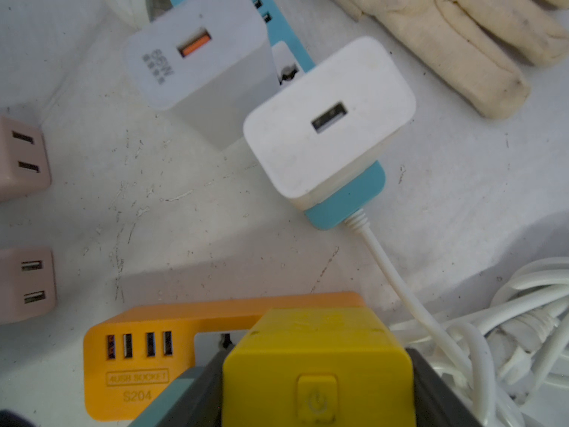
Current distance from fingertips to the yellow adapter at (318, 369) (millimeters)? 20 mm.
